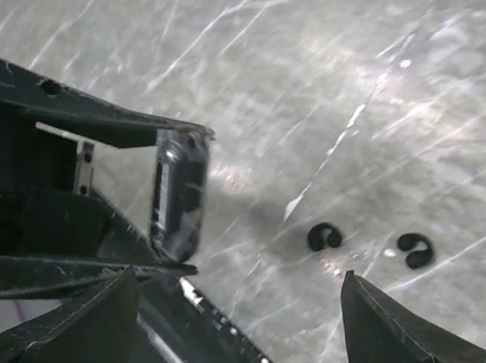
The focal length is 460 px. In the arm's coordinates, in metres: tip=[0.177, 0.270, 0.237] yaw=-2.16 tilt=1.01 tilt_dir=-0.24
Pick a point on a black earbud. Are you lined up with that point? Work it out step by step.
Black earbud: at (323, 235)
Where the gripper would land if lowered vertically: (395, 262)
Gap right in the image ≈ -0.054 m
Gap up in the image ≈ 0.020 m
Image right, in the arm's axes = (cos(yaw), sin(yaw)) = (cos(-2.16), sin(-2.16)) = (-0.556, -0.831)
Image up, in the arm's axes = (-sin(yaw), cos(yaw)) = (0.831, -0.556)
Move = gap right × image right + gap up × image up = -0.054 × (-0.556, -0.831) + 0.020 × (0.831, -0.556) = (0.047, 0.034) m
New position = tip + move = (0.177, 0.270) + (0.047, 0.034) = (0.224, 0.304) m
Distance to move = √(0.047² + 0.034²) = 0.058 m
Lined up (within 0.02 m)? 0.058 ≥ 0.02, so no
